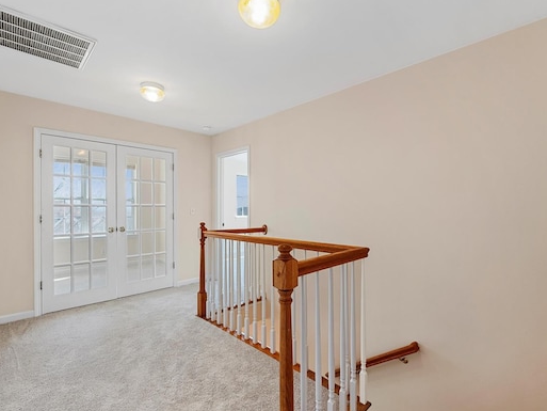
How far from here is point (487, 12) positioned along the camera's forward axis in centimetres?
186

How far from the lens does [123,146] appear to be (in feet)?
12.7

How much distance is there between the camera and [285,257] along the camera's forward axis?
133cm

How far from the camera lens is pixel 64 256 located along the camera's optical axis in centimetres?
340

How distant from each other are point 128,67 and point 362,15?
6.38 feet

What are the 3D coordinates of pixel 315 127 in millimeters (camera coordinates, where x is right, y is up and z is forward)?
(467, 885, 3291)

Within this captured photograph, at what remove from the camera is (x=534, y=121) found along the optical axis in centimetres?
193

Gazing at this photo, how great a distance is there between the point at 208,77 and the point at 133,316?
2.66 m

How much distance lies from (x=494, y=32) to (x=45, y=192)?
446cm

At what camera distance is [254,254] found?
9.00 ft

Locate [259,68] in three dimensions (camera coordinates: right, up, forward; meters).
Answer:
(-0.13, 1.21, 2.56)

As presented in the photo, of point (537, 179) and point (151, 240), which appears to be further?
point (151, 240)

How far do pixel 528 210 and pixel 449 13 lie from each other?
1384 millimetres

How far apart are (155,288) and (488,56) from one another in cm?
452

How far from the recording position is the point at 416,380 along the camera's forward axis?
2392 mm

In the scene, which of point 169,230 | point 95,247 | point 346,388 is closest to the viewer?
point 346,388

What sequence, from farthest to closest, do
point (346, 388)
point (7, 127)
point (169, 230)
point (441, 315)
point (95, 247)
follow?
point (169, 230) → point (95, 247) → point (7, 127) → point (441, 315) → point (346, 388)

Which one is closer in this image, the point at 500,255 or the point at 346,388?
the point at 346,388

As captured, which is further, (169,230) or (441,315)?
(169,230)

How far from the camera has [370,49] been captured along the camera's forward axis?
229 centimetres

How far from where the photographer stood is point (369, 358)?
2.53m

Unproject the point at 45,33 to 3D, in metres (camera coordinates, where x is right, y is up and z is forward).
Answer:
(-1.61, 1.21, 2.00)

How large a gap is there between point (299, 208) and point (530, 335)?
2.23 metres
